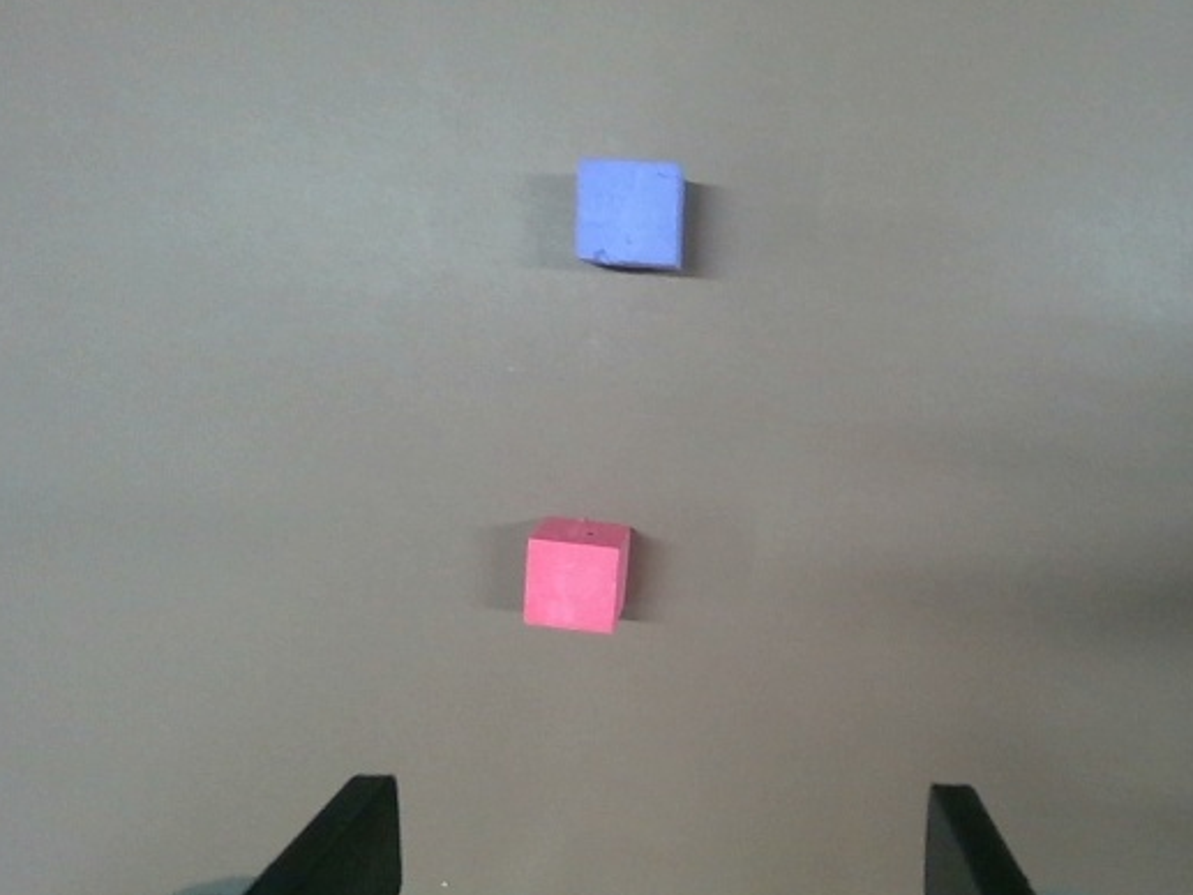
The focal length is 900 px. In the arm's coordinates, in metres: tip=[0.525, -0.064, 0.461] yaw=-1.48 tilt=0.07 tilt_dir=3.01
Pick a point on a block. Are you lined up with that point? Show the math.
Block: at (628, 199)
Where the gripper would land: (716, 479)
Error right in the picture ≈ -0.047 m
Error up in the picture ≈ 0.179 m
Picture right, in the arm's axes = (cos(yaw), sin(yaw)) = (cos(-1.48), sin(-1.48)) = (0.091, -0.996)
Picture up, in the arm's axes = (-sin(yaw), cos(yaw)) = (0.996, 0.091)
Move = error right × picture right + error up × picture up = -0.047 × (0.091, -0.996) + 0.179 × (0.996, 0.091) = (0.174, 0.063) m
New position = tip + move = (0.525, -0.064) + (0.174, 0.063) = (0.699, -0.001) m
Length of the move = √(0.174² + 0.063²) = 0.185 m
Lined up (within 0.02 m)? 0.185 ≥ 0.02, so no
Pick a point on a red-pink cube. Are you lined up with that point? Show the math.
Red-pink cube: at (578, 557)
Where the gripper would land: (716, 479)
Error right in the picture ≈ -0.089 m
Error up in the picture ≈ -0.040 m
Picture right, in the arm's axes = (cos(yaw), sin(yaw)) = (cos(-1.48), sin(-1.48)) = (0.091, -0.996)
Picture up, in the arm's axes = (-sin(yaw), cos(yaw)) = (0.996, 0.091)
Move = error right × picture right + error up × picture up = -0.089 × (0.091, -0.996) + (-0.040) × (0.996, 0.091) = (-0.048, 0.085) m
New position = tip + move = (0.525, -0.064) + (-0.048, 0.085) = (0.477, 0.021) m
Length of the move = √((-0.048)² + 0.085²) = 0.098 m
Lined up (within 0.02 m)? 0.098 ≥ 0.02, so no
